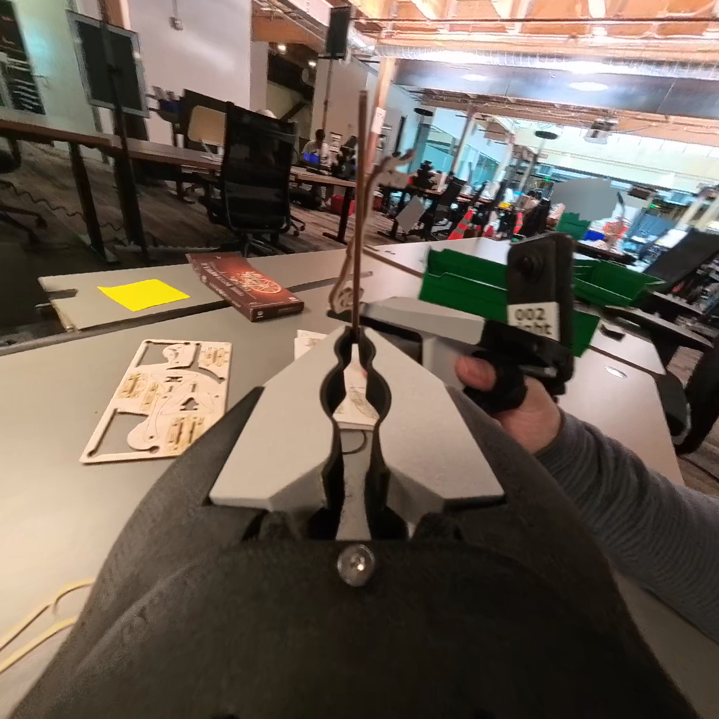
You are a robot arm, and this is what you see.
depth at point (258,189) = 1.969 meters.
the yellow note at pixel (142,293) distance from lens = 0.425 meters.
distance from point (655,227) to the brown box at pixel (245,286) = 6.520 meters.
